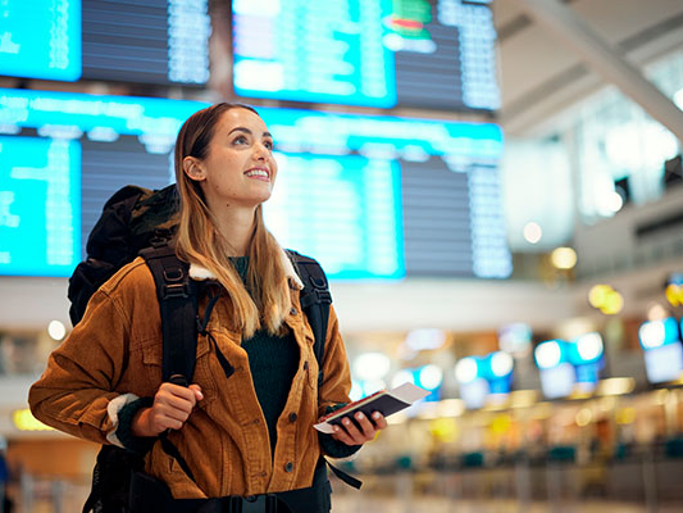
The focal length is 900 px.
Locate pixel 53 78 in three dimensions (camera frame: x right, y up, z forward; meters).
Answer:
(-1.80, 1.11, 5.62)

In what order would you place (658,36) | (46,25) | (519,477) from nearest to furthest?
1. (46,25)
2. (519,477)
3. (658,36)

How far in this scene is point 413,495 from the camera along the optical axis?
17.6 metres

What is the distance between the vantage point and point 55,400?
194cm

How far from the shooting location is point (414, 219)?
7044mm

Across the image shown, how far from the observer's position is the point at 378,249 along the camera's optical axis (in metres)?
6.93

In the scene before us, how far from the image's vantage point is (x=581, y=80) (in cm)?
2093

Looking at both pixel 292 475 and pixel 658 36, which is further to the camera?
pixel 658 36

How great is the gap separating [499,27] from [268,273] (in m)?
16.4

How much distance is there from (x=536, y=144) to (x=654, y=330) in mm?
11660

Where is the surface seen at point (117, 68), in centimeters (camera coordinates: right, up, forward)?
(-144, 120, 576)

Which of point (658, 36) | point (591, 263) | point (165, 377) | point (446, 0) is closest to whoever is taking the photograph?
point (165, 377)

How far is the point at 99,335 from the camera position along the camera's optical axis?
77.2 inches

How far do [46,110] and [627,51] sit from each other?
53.8 feet

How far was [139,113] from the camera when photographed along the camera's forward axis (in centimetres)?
594

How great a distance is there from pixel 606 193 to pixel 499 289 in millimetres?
12239

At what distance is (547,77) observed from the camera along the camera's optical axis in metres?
20.4

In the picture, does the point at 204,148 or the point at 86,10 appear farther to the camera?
the point at 86,10

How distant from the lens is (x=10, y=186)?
5.71m

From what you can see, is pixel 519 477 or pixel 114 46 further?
pixel 519 477

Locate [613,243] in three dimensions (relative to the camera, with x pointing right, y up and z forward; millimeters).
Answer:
(7152, 354, 23791)

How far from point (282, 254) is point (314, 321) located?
0.59 feet

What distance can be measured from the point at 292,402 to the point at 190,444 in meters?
0.24
